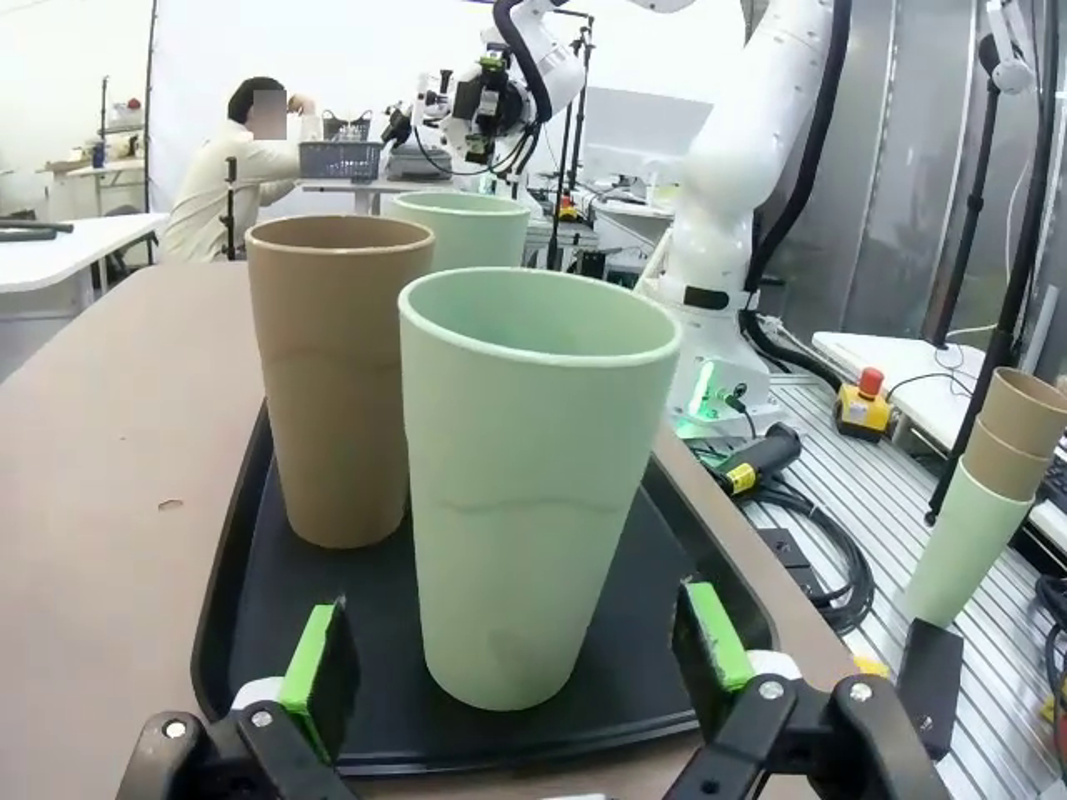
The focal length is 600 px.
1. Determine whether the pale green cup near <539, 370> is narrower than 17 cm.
yes
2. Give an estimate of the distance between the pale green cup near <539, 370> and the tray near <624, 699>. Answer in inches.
6.4 in
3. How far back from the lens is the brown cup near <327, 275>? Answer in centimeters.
21.9 cm
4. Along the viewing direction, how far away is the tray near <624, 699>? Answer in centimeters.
23.3 cm
